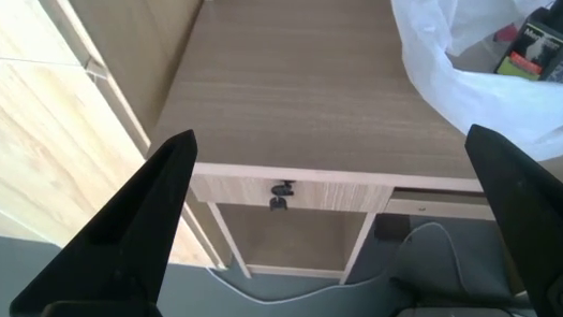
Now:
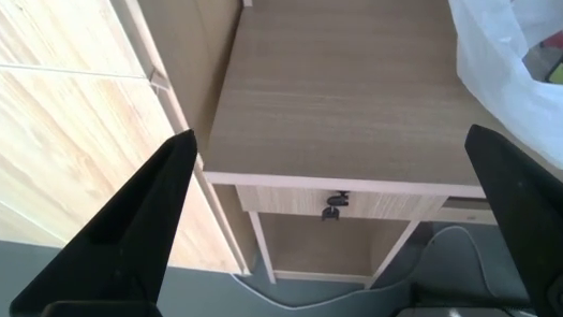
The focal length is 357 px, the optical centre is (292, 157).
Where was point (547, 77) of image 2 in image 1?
[495, 70]
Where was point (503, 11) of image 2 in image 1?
[430, 1]
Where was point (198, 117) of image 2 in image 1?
[147, 107]
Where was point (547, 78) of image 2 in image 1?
[495, 71]
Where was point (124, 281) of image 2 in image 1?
on the gripper
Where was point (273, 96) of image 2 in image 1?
[223, 87]
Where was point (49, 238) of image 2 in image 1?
[24, 230]
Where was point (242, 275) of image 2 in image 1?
[218, 269]
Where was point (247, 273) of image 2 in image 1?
[222, 267]
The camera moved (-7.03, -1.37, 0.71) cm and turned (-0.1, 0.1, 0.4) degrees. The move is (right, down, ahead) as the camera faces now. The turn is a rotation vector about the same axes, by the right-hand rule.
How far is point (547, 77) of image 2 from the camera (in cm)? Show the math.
In image 1: (495, 70)
Lens distortion: small
Corrected for the turn = (495, 70) rotated by (0.1, -0.1, -0.4) degrees = (494, 68)
Shift in x = 494 - 547 = -53 px
Pixels from centre = 494 - 292 = 202 px
Depth = (focal length * move right - pixels from centre * move ahead) / shift = (357 * (-7.03) - 202 * 0.71) / (-53) = (-2509.71 - 143.42) / (-53) = -2653.13 / (-53) = 50.1 cm
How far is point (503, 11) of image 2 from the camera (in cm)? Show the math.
In image 1: (430, 1)
Lens distortion: small
Corrected for the turn = (430, 1) rotated by (0.1, -0.1, -0.4) degrees = (428, -1)
Shift in x = 428 - 503 = -75 px
Pixels from centre = 428 - 292 = 136 px
Depth = (focal length * move right - pixels from centre * move ahead) / shift = (357 * (-7.03) - 136 * 0.71) / (-75) = (-2509.71 - 96.56) / (-75) = -2606.27 / (-75) = 34.8 cm
